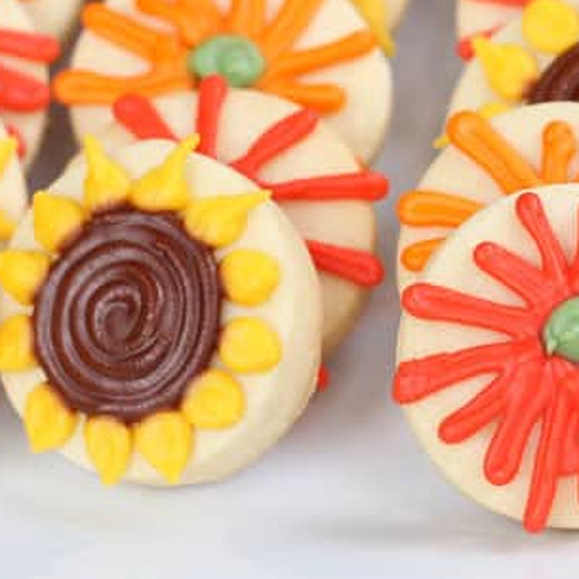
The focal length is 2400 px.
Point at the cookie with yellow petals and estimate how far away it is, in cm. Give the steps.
Location: (155, 317)
Endpoints: (94, 141), (204, 480)
Size in the image = sqrt((204 - 94)^2 + (480 - 141)^2) = 356 px
Actual size ≈ 4.2 cm
Distance = focal length * actual size / size in the image = 2400 * 4.2 / 356 = 28.3 cm
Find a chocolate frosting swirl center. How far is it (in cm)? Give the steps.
Location: (128, 315)
Endpoints: (92, 416), (162, 214)
Size in the image = sqrt((162 - 92)^2 + (416 - 214)^2) = 214 px
Actual size ≈ 2.5 cm
Distance = focal length * actual size / size in the image = 2400 * 2.5 / 214 = 28.0 cm
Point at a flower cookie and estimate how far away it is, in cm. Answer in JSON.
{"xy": [572, 357], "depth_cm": 27.4}
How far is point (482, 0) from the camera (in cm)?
32.6
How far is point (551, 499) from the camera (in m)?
0.27
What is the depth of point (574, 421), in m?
0.27
